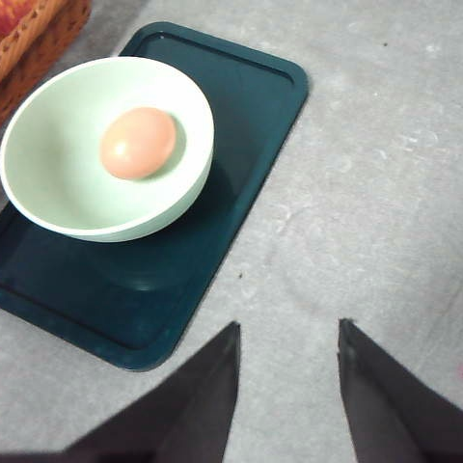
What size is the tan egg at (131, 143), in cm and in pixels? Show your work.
Physical size: about 5.6 cm
Edge pixels: (100, 143), (175, 143)
Size in the image = 175 - 100 = 75 px
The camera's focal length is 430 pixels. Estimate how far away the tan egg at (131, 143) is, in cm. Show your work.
Depth = focal length * physical size / size in the image = 430 * 5.6 / 75 = 32.1 cm
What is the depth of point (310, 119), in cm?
35.4
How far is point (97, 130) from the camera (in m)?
0.33
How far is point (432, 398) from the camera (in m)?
0.08
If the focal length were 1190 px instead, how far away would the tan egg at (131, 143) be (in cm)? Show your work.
Depth = focal length * physical size / size in the image = 1190 * 5.6 / 75 = 88.9 cm
